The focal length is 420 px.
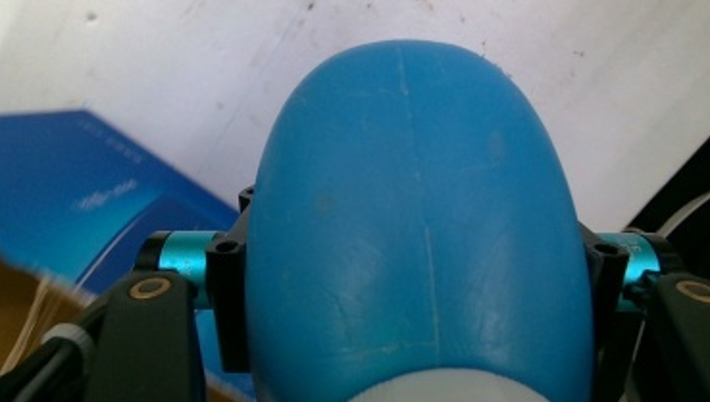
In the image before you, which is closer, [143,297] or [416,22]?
[143,297]

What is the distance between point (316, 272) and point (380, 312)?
0.039 ft

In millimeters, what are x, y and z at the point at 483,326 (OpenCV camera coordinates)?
(20, 19, 63)

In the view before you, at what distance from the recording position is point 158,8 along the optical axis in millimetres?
283

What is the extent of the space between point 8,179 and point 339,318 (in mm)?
206

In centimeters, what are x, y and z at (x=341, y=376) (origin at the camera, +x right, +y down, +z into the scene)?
(-0.2, 2.6, 6.2)

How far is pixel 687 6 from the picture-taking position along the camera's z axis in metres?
0.29

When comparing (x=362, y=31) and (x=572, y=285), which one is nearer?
(x=572, y=285)

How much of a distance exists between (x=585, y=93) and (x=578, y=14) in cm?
5.4

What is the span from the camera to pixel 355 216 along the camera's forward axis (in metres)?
0.07

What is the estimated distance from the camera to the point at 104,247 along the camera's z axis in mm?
195

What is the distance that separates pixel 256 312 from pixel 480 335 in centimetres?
3.7

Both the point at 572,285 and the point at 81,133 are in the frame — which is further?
the point at 81,133

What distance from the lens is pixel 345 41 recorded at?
289mm

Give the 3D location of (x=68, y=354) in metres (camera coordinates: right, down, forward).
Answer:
(-0.046, 0.025, 0.067)

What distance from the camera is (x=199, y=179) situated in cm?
31.5

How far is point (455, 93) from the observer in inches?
3.09

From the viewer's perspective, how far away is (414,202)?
0.07 m

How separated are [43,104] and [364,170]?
1.071 ft

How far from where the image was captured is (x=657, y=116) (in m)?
0.30

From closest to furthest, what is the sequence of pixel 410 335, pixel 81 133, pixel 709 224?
pixel 410 335 → pixel 81 133 → pixel 709 224

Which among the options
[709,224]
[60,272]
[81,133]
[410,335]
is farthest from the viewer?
[709,224]

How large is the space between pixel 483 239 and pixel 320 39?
254 mm
